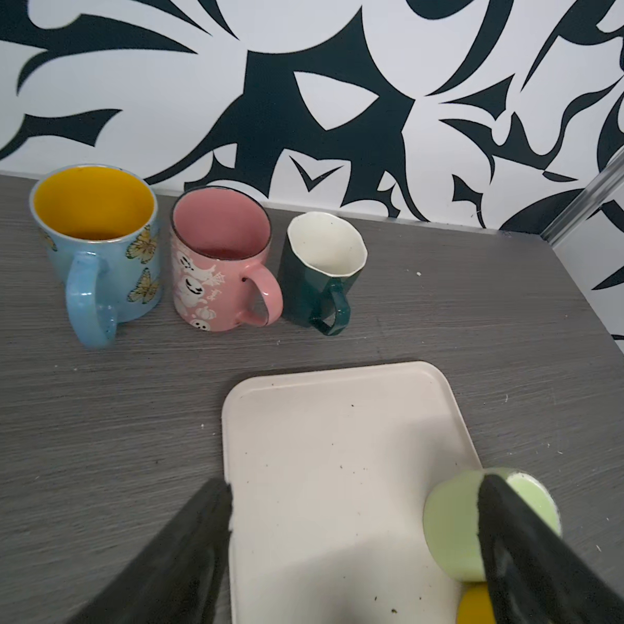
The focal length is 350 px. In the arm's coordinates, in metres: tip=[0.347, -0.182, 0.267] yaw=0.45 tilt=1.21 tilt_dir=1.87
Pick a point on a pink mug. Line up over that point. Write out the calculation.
Pink mug: pixel (221, 228)
Spot straight below the gripper: (235, 580)
Gap right in the image ≈ -0.075 m
Gap up in the image ≈ 0.254 m
Image right, in the arm's axes = (cos(yaw), sin(yaw)) = (cos(0.45), sin(0.45)) = (0.900, 0.435)
Image up, in the arm's axes = (-sin(yaw), cos(yaw)) = (-0.435, 0.900)
Move = gap right × image right + gap up × image up = -0.075 × (0.900, 0.435) + 0.254 × (-0.435, 0.900) = (-0.178, 0.196) m
New position = tip + move = (0.347, -0.182) + (-0.178, 0.196) = (0.169, 0.014) m
Distance to move = √((-0.178)² + 0.196²) = 0.265 m
Already lined up (within 0.02 m)? 0.265 ≥ 0.02, so no
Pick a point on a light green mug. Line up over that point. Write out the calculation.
Light green mug: pixel (450, 505)
Spot straight below the gripper: (235, 580)
Gap right in the image ≈ 0.175 m
Gap up in the image ≈ 0.049 m
Image right, in the arm's axes = (cos(yaw), sin(yaw)) = (cos(0.45), sin(0.45)) = (0.900, 0.435)
Image up, in the arm's axes = (-sin(yaw), cos(yaw)) = (-0.435, 0.900)
Move = gap right × image right + gap up × image up = 0.175 × (0.900, 0.435) + 0.049 × (-0.435, 0.900) = (0.136, 0.120) m
New position = tip + move = (0.347, -0.182) + (0.136, 0.120) = (0.483, -0.062) m
Distance to move = √(0.136² + 0.120²) = 0.181 m
Already lined up (within 0.02 m)? 0.181 ≥ 0.02, so no
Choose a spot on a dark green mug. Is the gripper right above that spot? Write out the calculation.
Dark green mug: pixel (325, 239)
Spot straight below the gripper: (235, 580)
Gap right in the image ≈ 0.032 m
Gap up in the image ≈ 0.278 m
Image right, in the arm's axes = (cos(yaw), sin(yaw)) = (cos(0.45), sin(0.45)) = (0.900, 0.435)
Image up, in the arm's axes = (-sin(yaw), cos(yaw)) = (-0.435, 0.900)
Move = gap right × image right + gap up × image up = 0.032 × (0.900, 0.435) + 0.278 × (-0.435, 0.900) = (-0.092, 0.264) m
New position = tip + move = (0.347, -0.182) + (-0.092, 0.264) = (0.255, 0.082) m
Distance to move = √((-0.092)² + 0.264²) = 0.280 m
Lined up (within 0.02 m)? 0.280 ≥ 0.02, so no
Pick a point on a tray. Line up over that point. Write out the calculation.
Tray: pixel (343, 443)
Spot straight below the gripper: (235, 580)
Gap right in the image ≈ 0.088 m
Gap up in the image ≈ 0.106 m
Image right, in the arm's axes = (cos(yaw), sin(yaw)) = (cos(0.45), sin(0.45)) = (0.900, 0.435)
Image up, in the arm's axes = (-sin(yaw), cos(yaw)) = (-0.435, 0.900)
Move = gap right × image right + gap up × image up = 0.088 × (0.900, 0.435) + 0.106 × (-0.435, 0.900) = (0.033, 0.134) m
New position = tip + move = (0.347, -0.182) + (0.033, 0.134) = (0.380, -0.048) m
Distance to move = √(0.033² + 0.134²) = 0.138 m
Already lined up (within 0.02 m)? 0.138 ≥ 0.02, so no
